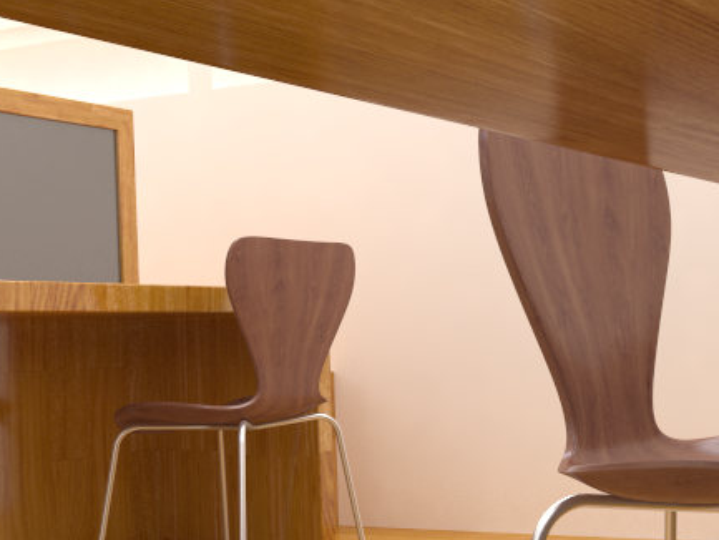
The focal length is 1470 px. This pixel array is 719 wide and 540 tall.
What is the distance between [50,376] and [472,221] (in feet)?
3.89

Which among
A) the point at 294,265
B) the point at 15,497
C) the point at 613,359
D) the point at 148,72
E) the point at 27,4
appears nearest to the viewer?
the point at 27,4

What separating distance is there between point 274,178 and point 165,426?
1.40 metres

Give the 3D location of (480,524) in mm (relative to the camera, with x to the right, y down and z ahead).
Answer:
(308, 649, 3722)

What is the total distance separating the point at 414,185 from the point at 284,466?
102 centimetres

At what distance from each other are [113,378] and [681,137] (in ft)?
9.39

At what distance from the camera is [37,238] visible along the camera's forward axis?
124 inches

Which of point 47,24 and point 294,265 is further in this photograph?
point 294,265

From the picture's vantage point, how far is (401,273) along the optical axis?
388cm

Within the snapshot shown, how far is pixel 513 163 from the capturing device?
4.08ft

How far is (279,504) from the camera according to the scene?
10.3ft

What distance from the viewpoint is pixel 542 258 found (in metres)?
1.27

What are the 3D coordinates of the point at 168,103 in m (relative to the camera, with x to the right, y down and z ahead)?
(-0.54, -0.47, 4.32)

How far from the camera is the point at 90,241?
3.27 m

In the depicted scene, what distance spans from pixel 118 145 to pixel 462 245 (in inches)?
36.1

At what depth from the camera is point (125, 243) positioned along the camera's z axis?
334 centimetres

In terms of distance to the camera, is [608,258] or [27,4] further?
[608,258]

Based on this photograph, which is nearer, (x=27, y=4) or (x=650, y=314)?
(x=27, y=4)

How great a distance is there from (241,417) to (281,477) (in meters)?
0.46

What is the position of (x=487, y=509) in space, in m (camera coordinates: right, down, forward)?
(0.32, 0.61, 3.71)

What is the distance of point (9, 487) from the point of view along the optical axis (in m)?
2.97

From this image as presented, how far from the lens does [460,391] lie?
12.4 feet

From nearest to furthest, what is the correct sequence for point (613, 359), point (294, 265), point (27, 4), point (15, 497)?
point (27, 4) → point (613, 359) → point (294, 265) → point (15, 497)
